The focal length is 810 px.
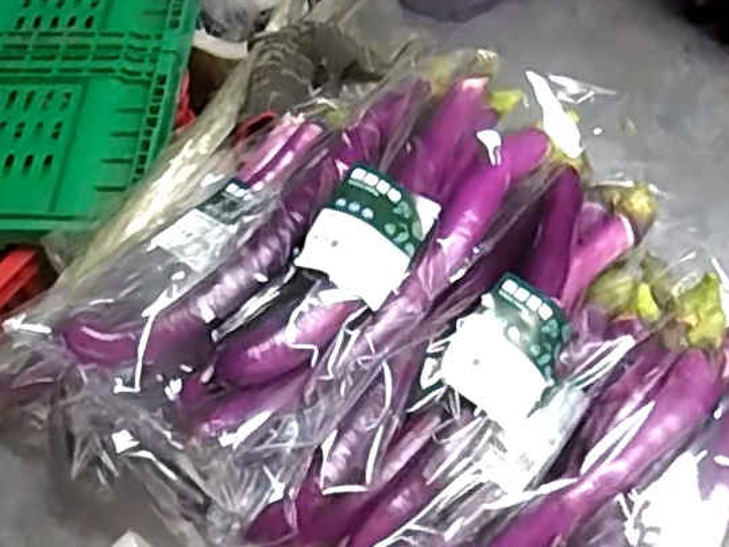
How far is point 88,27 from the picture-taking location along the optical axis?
0.809 metres

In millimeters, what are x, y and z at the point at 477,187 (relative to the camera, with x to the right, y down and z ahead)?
(71, -55, 514)

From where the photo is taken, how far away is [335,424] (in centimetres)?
43.9

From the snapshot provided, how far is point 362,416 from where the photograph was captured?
45.3cm

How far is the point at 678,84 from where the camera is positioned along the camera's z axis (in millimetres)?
700

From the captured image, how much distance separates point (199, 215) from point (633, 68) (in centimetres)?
40.0

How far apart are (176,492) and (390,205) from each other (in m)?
0.216

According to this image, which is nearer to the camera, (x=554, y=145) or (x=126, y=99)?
(x=554, y=145)

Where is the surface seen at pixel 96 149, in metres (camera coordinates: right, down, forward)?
(-0.245, -0.113, 0.722)

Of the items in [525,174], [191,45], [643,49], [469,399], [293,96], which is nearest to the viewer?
[469,399]

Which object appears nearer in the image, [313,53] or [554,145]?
[554,145]

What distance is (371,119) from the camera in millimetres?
539

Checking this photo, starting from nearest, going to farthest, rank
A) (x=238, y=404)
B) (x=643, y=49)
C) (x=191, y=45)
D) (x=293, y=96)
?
(x=238, y=404), (x=293, y=96), (x=643, y=49), (x=191, y=45)

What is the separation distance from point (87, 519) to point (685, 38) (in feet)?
2.065

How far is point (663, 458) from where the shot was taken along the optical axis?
0.461m

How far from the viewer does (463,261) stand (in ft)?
1.620

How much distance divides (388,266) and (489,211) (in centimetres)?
9.2

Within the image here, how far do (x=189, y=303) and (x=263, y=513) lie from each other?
12.0 centimetres

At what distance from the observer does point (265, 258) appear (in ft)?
1.534

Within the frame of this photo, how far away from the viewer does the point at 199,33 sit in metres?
0.830

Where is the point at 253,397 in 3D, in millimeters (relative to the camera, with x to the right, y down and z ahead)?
(-57, 63, 409)

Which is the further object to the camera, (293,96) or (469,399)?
(293,96)

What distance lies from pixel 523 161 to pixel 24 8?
58.6cm
